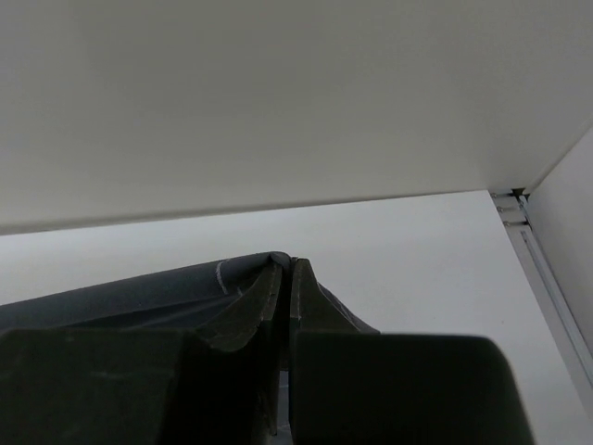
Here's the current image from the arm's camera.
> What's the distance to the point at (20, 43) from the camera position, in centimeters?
33.1
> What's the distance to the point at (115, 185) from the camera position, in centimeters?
52.8
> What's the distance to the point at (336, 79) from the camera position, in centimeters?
39.9
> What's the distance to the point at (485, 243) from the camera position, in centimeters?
57.4
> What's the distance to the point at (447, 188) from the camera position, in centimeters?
61.6
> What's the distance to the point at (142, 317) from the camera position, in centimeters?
15.0
